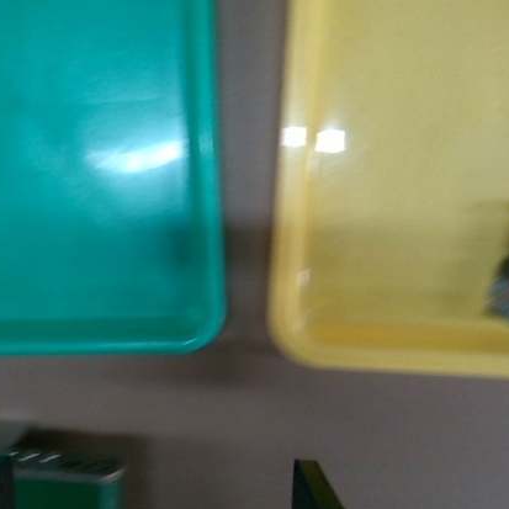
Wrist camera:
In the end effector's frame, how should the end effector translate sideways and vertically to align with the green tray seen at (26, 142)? It's 9.9 centimeters left and 14.7 centimeters up.
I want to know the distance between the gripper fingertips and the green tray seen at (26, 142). 25.3 centimeters away.
